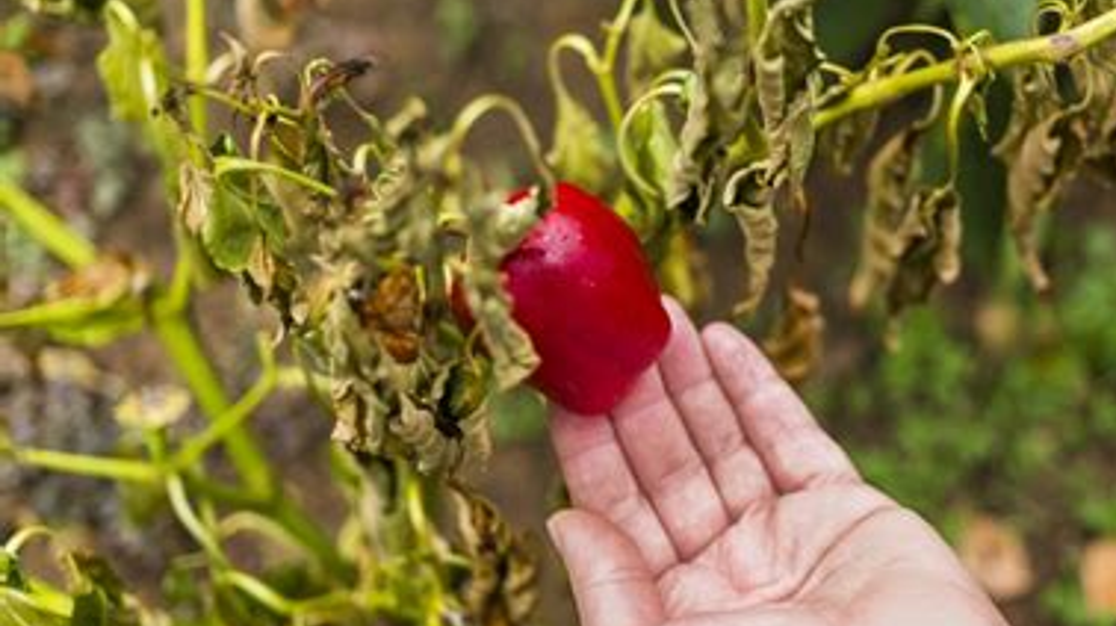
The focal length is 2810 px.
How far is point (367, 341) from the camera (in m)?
0.717
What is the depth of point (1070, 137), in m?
0.793
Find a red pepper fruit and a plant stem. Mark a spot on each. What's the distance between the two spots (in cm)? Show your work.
Red pepper fruit: pixel (583, 302), depth ≈ 76.7 cm
Plant stem: pixel (1067, 36), depth ≈ 74.3 cm
Difference in the image plane ≈ 14.7 cm
Depth difference = 76.7 − 74.3 = 2.4 cm
Total distance = √(difference in the image plane² + depth difference²) = √(14.7² + 2.4²) = 14.9 cm
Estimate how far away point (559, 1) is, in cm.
125.4
